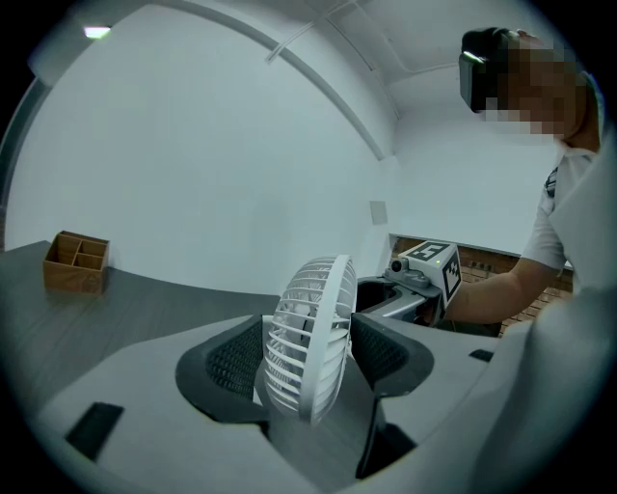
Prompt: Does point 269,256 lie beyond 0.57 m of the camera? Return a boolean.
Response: true

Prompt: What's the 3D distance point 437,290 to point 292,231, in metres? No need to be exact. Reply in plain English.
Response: It comes to 0.70 m.

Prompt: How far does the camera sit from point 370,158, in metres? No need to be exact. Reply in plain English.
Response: Somewhere near 1.14 m.

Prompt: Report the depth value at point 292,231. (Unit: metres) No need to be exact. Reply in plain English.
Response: I'd say 0.79 m.

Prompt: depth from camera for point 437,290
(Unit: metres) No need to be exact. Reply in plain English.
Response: Estimated at 0.14 m.

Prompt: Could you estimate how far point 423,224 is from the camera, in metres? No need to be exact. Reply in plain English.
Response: It's roughly 1.02 m from the lens.

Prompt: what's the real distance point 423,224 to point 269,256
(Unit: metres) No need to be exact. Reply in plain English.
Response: That's roughly 1.21 m.

